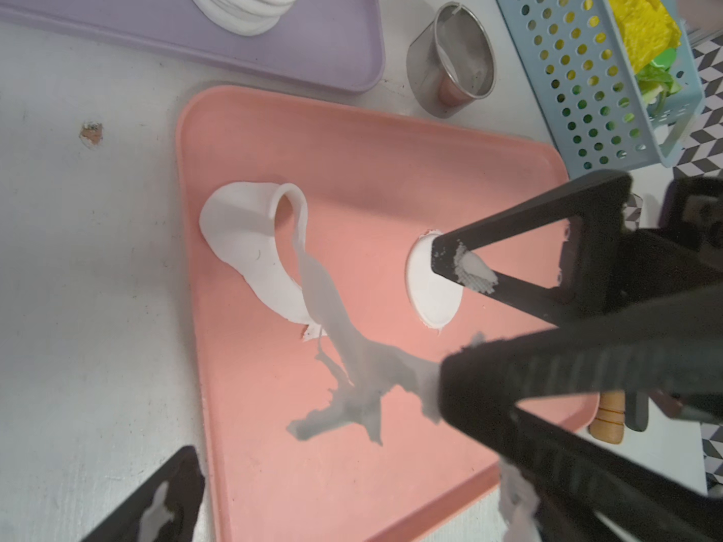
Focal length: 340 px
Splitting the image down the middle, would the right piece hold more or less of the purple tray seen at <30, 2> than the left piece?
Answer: less
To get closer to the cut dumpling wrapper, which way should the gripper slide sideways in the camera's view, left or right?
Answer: right
